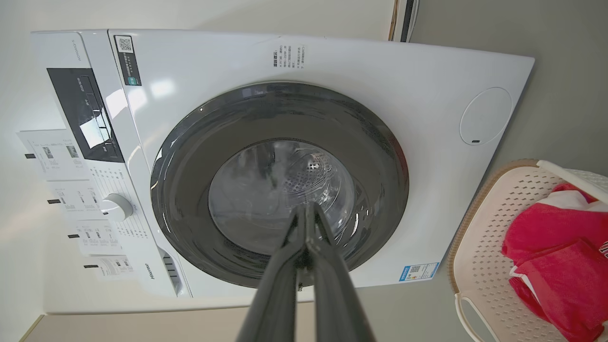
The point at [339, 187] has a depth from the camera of 44.4 centimetres.
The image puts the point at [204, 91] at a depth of 33.6 centimetres.
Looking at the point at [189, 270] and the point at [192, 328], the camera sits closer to the point at [189, 270].
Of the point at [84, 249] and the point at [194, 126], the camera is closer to the point at [194, 126].
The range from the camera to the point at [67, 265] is 100.0 centimetres.
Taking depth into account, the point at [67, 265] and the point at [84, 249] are 17.4 centimetres apart.
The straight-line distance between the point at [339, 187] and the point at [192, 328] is 110.3 centimetres.
